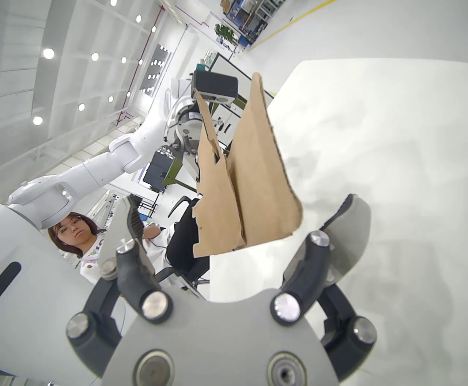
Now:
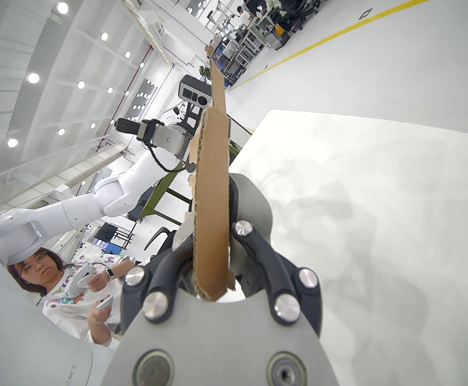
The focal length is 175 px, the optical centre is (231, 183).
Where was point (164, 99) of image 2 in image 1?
[179, 65]
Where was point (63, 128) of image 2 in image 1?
[83, 104]
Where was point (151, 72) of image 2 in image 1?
[164, 36]
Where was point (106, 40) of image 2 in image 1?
[115, 5]
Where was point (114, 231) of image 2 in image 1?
[140, 201]
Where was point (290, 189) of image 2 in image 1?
[322, 150]
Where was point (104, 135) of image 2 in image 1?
[122, 109]
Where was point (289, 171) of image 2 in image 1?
[321, 130]
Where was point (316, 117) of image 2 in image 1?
[355, 66]
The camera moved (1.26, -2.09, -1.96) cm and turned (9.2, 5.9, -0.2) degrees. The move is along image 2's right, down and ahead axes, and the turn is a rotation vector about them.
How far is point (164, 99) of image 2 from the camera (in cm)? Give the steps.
In image 1: (179, 65)
Lens distortion: small
Corrected for the turn = (179, 65) rotated by (-9.2, -5.9, 0.2) degrees = (165, 99)
Parallax in x = 165 - 164 = 1 px, too small to triangulate
Estimated depth ≈ 582.4 cm
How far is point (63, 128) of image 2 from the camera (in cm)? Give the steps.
In image 1: (83, 104)
Lens distortion: too large to triangulate
Estimated depth ≈ 440.4 cm
